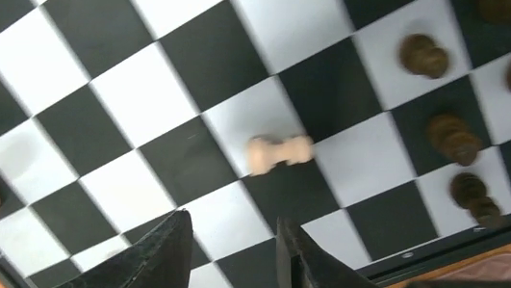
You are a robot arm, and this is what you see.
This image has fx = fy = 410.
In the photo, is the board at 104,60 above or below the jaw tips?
Above.
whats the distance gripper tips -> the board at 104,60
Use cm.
9.1cm.
